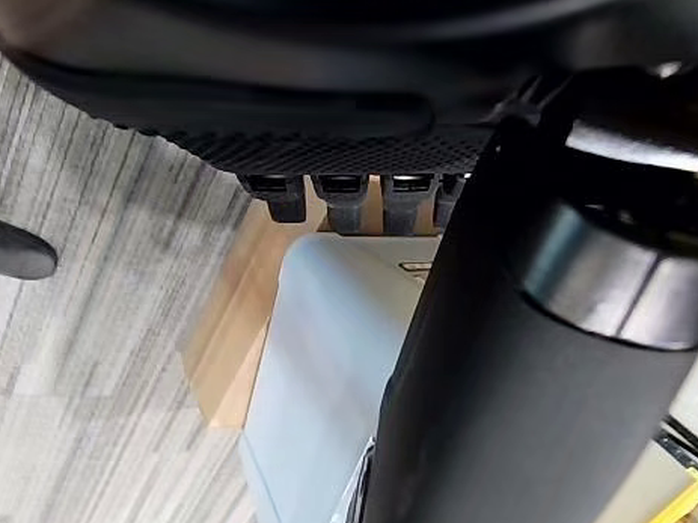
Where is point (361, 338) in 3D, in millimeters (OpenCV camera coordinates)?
(11, 72, 419)

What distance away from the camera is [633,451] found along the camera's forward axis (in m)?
0.062

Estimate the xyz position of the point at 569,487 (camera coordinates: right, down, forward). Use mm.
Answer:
(31, 32, 63)

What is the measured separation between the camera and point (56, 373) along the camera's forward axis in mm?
739

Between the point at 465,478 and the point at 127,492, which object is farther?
the point at 127,492

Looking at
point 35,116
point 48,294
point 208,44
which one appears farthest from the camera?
point 48,294

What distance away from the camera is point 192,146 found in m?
0.081

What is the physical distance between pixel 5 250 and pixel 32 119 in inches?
6.75

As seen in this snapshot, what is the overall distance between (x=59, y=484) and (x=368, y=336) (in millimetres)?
806

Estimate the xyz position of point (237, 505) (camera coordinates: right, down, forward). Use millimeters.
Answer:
(-291, 641, 1212)

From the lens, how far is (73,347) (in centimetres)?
72.5

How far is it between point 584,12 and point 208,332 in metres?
0.774

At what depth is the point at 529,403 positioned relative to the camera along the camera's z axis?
0.058m

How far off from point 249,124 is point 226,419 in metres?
0.727

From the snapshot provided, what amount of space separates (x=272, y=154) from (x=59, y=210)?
63.0 centimetres

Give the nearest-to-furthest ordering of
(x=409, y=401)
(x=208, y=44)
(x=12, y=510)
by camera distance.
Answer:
(x=208, y=44) → (x=409, y=401) → (x=12, y=510)

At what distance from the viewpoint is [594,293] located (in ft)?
0.165

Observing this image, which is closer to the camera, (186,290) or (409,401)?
(409,401)

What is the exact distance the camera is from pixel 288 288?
579mm

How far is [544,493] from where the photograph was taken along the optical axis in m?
0.064

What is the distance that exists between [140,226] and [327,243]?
0.294 meters

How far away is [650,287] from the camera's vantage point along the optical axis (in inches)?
1.92
